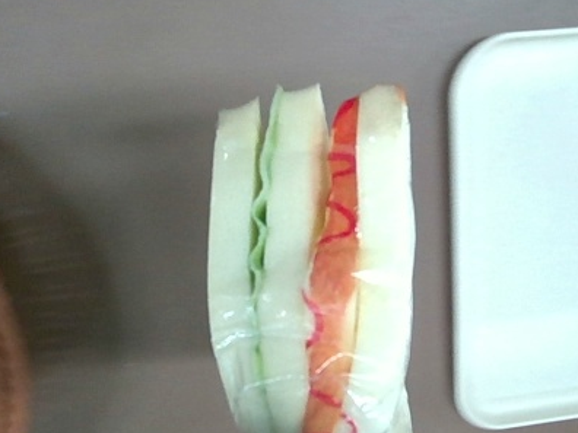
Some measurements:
distance from camera to the spot at (485, 293) (inches) = 14.0
distance from camera to the spot at (575, 337) (inches) = 14.5
distance from camera to the spot at (253, 43) (inches) = 12.4
distance from camera to the spot at (425, 341) (inches) = 14.6
distance from camera to the spot at (174, 45) (inches) = 12.5
distance from camera to the spot at (232, 267) (inches) = 4.9
